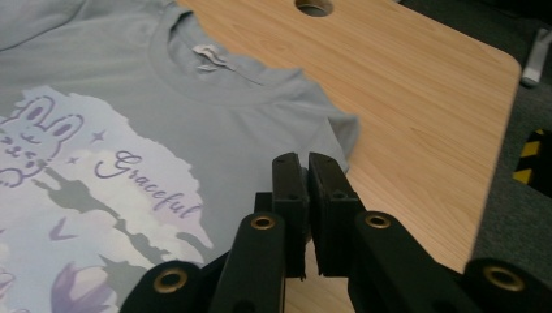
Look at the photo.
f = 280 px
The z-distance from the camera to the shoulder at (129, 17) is 0.301 m.
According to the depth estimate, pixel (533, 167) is 1.115 m from the camera.
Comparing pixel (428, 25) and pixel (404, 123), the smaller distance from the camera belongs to pixel (404, 123).
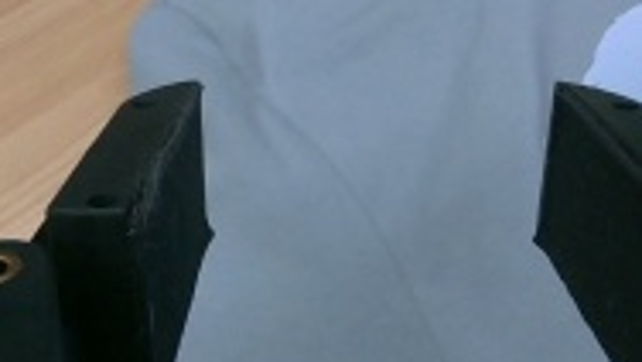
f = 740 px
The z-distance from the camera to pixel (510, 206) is 0.217 m.
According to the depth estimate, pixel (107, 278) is 0.078 m from the camera.
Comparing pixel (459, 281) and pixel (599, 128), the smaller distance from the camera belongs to pixel (599, 128).
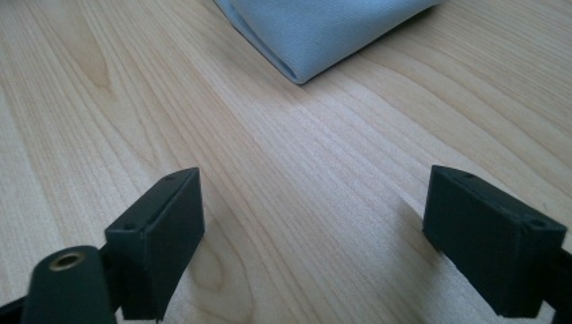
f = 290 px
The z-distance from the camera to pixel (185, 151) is 0.114 m.
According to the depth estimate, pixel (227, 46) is 0.145 m from the camera.
